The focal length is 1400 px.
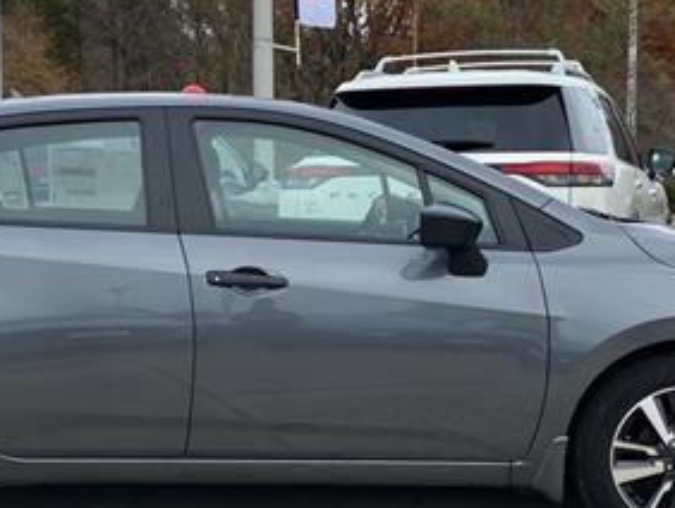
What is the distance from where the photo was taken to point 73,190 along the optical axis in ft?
15.9

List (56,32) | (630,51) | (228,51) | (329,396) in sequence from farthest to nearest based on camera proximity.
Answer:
(56,32) > (228,51) > (630,51) > (329,396)

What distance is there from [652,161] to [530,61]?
3.39 feet

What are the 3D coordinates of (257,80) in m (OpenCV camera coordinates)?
(-0.90, -1.92, 15.63)

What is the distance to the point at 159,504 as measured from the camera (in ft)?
17.7

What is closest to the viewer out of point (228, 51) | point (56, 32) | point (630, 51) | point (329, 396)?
point (329, 396)

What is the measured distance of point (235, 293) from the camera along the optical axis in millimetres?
4674

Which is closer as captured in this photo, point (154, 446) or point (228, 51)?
point (154, 446)

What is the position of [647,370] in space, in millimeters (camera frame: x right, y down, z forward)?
(1032, 390, 4751)

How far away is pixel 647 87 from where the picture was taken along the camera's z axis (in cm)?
3369

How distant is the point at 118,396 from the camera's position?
15.3 feet

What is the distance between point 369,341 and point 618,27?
2911 cm

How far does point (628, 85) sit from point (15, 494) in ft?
88.7

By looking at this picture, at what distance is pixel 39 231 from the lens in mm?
4767

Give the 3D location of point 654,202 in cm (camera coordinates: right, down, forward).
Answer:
(202, -32, 913)

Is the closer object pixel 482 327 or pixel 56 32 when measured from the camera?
pixel 482 327

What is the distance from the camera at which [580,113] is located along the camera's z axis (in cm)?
731

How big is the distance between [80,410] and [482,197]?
155 cm

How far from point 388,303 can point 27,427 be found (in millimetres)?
1299

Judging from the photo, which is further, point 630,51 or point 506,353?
point 630,51

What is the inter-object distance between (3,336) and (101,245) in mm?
453

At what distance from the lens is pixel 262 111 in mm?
4914

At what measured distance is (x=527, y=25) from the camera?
32.5 meters
